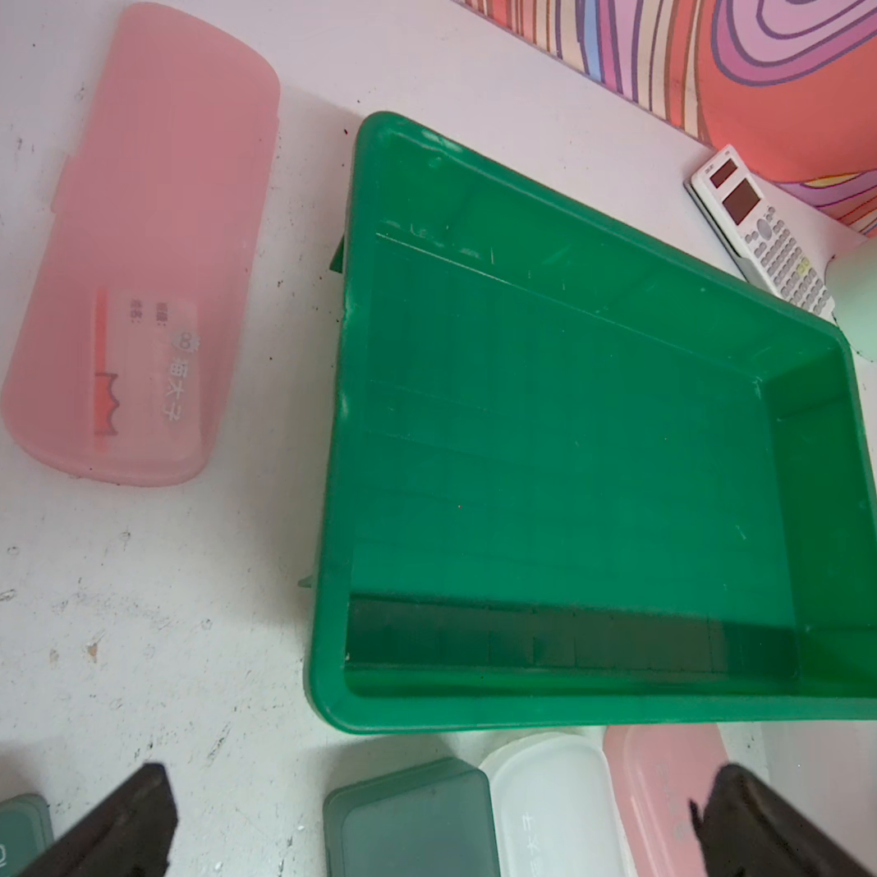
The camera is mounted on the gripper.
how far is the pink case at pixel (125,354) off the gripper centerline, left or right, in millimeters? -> left 123 mm
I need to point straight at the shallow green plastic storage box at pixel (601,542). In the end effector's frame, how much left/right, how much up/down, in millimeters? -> right 97 mm, down 86 mm
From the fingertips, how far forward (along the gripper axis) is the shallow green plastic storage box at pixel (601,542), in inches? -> 8.3 in
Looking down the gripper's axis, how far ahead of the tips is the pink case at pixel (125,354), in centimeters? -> 15.5 cm
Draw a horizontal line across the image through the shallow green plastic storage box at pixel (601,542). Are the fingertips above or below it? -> below
